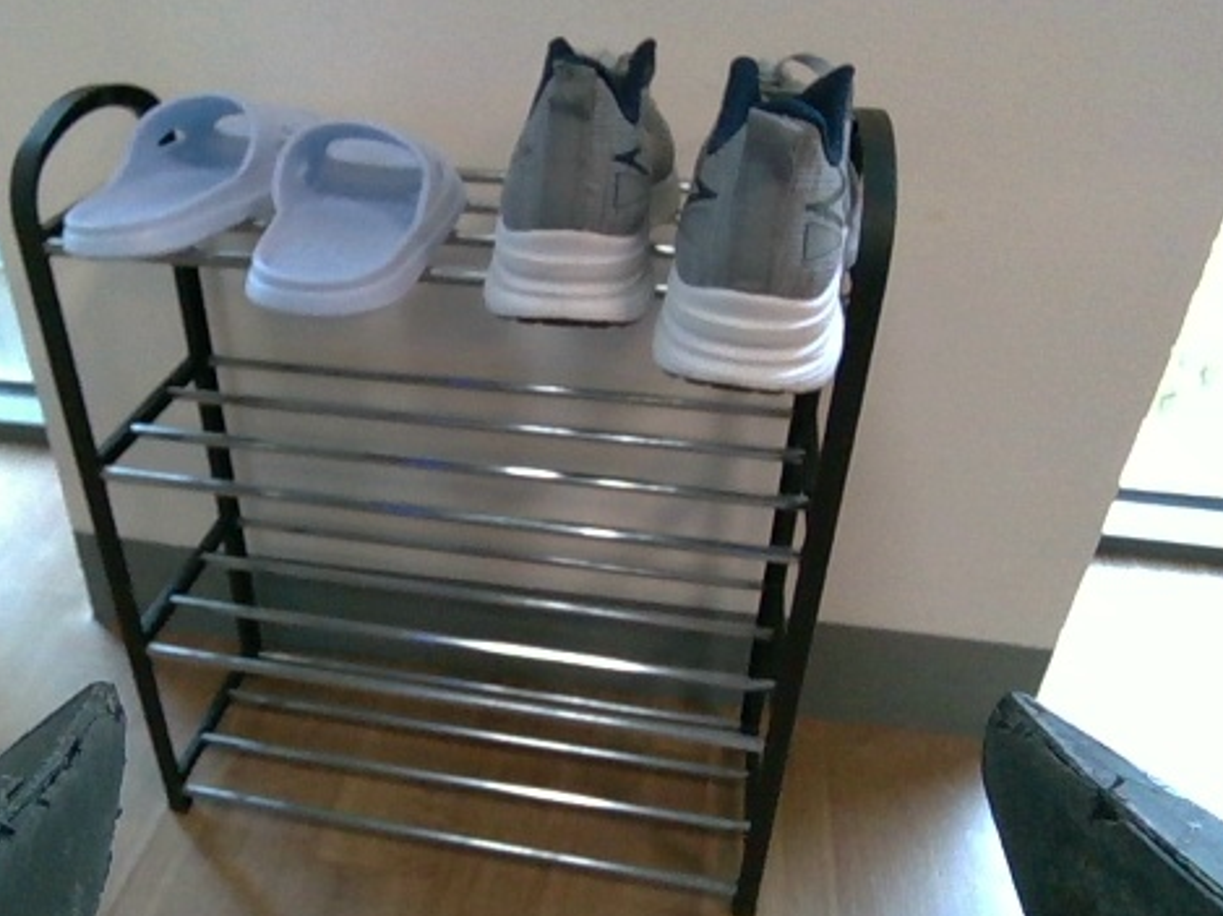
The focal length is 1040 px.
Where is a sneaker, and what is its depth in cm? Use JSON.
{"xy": [767, 225], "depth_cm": 44.1}
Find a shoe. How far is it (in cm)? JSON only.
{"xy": [588, 186], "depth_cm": 49.5}
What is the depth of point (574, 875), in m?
0.838
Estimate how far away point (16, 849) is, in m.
0.078
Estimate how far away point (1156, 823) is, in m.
0.078
